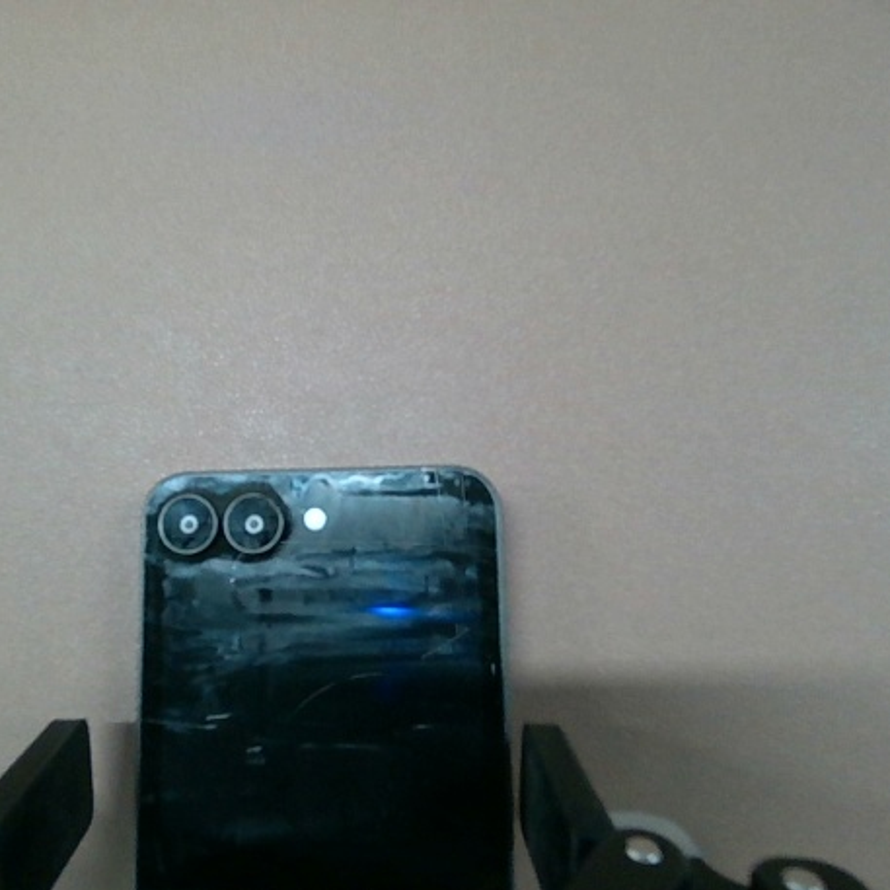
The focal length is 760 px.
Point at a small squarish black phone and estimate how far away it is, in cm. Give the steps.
Position in the image: (326, 741)
Opposite edges: (143, 685), (503, 685)
Size in pixels = 503 - 143 = 360 px
Real size ≈ 7.0 cm
Distance from the camera = focal length · real size / size in pixels = 760 · 7.0 / 360 = 14.8 cm
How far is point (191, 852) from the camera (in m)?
0.143
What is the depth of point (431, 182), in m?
0.172
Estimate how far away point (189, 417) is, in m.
0.169
